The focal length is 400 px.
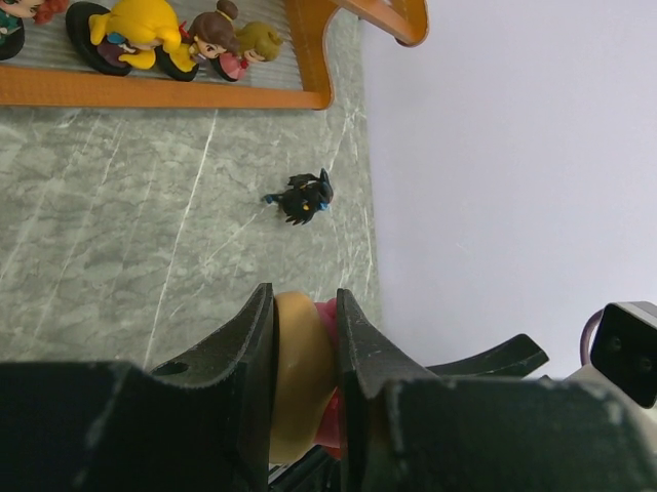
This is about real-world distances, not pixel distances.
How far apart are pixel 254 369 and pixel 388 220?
71.3 centimetres

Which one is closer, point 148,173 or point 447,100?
point 148,173

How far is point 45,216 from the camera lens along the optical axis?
0.244 metres

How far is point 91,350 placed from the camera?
0.857 ft

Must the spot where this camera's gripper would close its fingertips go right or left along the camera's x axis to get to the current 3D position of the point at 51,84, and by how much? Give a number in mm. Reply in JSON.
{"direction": "left", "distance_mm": 154}

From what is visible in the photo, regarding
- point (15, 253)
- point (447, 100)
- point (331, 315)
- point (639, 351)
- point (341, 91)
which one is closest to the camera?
point (331, 315)

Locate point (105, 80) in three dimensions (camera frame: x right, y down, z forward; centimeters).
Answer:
(-14.5, -11.0, 25.9)

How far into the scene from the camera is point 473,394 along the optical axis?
0.106 ft

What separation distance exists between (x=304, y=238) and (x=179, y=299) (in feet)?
0.689

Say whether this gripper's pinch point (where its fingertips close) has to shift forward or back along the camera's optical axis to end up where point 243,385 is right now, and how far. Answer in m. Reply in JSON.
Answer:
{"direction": "back", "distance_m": 0.109}

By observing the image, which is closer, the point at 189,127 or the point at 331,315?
the point at 331,315

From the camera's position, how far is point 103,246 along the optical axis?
275 millimetres

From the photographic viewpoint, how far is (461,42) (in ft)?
2.324

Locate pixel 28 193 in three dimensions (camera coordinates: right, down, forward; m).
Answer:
(-0.178, -0.033, 0.237)

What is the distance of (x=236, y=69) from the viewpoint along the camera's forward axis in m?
0.365

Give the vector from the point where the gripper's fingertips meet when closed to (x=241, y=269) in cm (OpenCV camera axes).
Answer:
(-7.9, 0.3, 25.0)

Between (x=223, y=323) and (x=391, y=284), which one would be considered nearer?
(x=223, y=323)

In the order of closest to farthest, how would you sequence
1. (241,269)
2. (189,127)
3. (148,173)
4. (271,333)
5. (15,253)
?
(271,333) < (15,253) < (148,173) < (189,127) < (241,269)

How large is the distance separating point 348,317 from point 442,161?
67.1 cm

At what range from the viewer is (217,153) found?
0.383 meters

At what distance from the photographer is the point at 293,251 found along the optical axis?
0.484 meters

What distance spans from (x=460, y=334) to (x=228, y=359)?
27.12 inches

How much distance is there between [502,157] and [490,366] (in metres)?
0.536

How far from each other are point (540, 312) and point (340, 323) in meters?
0.648

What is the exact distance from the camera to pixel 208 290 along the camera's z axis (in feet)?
1.172

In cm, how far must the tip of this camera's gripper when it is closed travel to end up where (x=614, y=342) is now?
18.5

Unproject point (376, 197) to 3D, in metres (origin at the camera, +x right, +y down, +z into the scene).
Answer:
(0.095, -0.100, 0.780)
